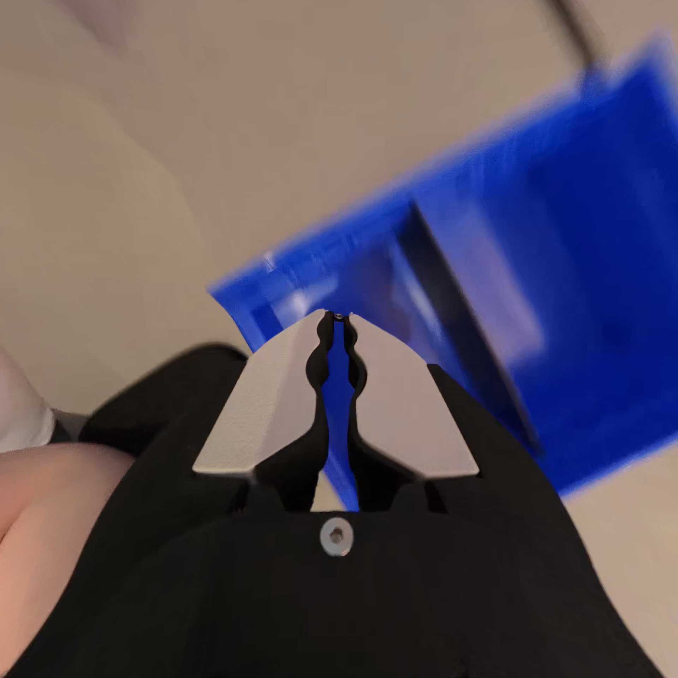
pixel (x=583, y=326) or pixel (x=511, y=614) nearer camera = Pixel (x=511, y=614).
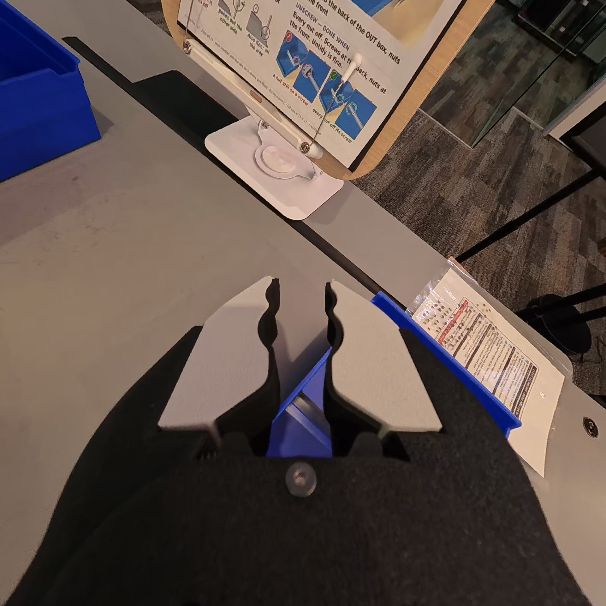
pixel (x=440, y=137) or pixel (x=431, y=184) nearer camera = Pixel (x=431, y=184).
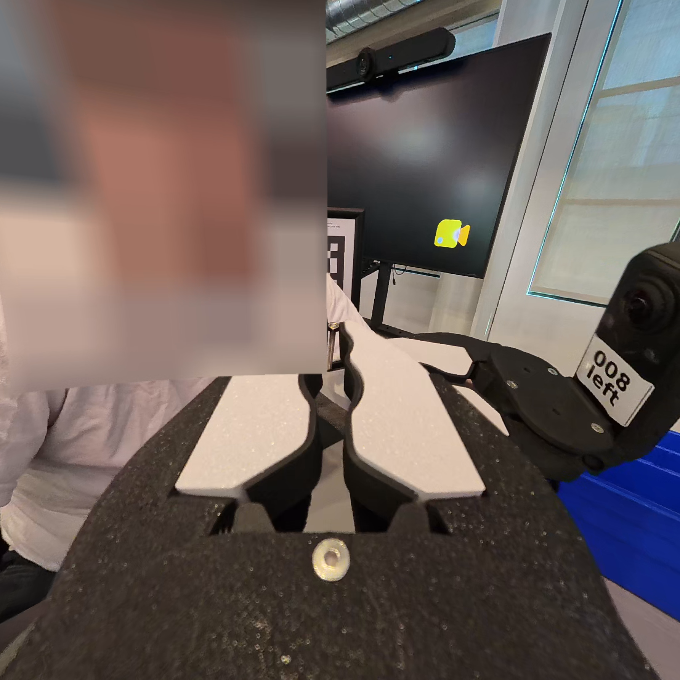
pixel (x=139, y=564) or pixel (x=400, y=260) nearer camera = Pixel (x=139, y=564).
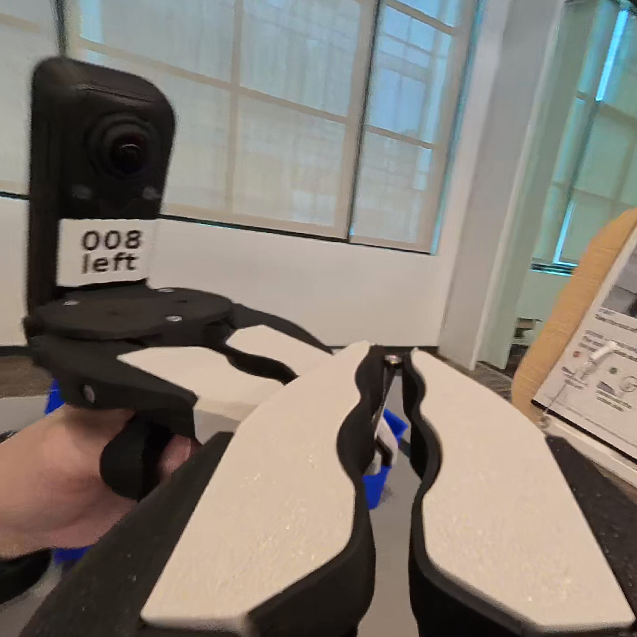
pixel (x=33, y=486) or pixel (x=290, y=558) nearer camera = Pixel (x=290, y=558).
